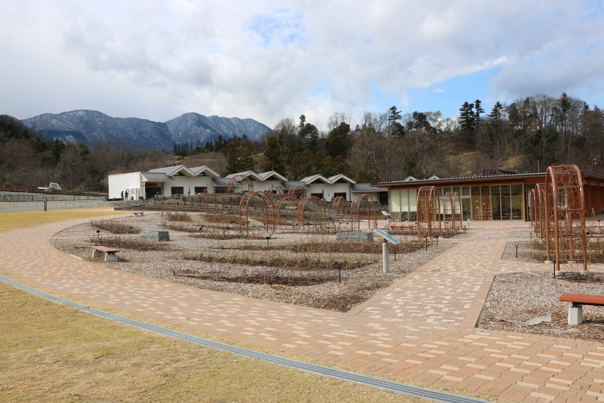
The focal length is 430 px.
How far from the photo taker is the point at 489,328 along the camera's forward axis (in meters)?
5.54

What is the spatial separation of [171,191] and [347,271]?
46784mm

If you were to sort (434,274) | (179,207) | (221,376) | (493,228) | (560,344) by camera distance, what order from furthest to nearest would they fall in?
(179,207) > (493,228) > (434,274) > (560,344) > (221,376)

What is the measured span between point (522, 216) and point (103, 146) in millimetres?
72114

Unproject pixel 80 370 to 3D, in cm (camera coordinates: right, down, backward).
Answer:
(-194, 148, -377)

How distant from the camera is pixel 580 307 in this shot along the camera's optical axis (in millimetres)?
5578

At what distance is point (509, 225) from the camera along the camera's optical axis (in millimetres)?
26844

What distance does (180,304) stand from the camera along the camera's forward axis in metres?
6.92

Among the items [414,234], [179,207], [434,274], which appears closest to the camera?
[434,274]

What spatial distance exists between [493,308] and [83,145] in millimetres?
78094

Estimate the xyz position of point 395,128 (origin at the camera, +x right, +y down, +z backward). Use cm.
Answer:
(1667, -1298, -7669)

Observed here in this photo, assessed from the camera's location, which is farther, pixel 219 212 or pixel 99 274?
pixel 219 212

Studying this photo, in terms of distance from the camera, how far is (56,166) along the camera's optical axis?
6719cm

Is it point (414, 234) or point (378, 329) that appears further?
point (414, 234)

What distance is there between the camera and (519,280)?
8.64 meters

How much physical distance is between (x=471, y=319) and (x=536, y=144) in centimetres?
6027

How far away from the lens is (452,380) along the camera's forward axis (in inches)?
146

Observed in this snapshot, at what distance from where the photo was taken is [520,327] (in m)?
5.54

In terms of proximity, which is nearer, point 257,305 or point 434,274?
point 257,305

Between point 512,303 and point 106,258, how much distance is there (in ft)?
33.2

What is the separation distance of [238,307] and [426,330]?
9.39 feet

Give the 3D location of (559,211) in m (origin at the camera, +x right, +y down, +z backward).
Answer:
(5.90, 0.22, -9.84)

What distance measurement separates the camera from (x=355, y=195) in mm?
59469
